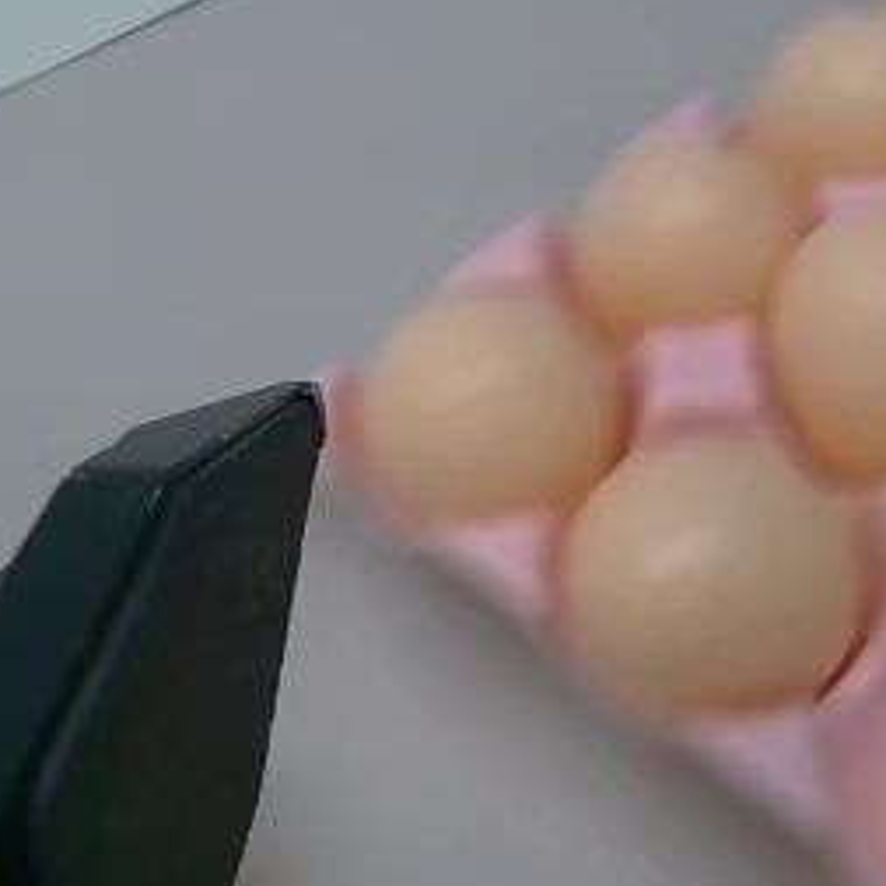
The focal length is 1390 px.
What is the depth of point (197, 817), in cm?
7.7
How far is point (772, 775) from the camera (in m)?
0.157
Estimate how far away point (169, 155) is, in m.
0.282
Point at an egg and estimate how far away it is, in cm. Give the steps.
Location: (709, 569)
Endpoints: (558, 576), (863, 576)
Size in the image = 863 - 558 = 305 px
True size ≈ 3.9 cm
Depth = focal length × true size / size in the image = 1390 × 3.9 / 305 = 17.8 cm
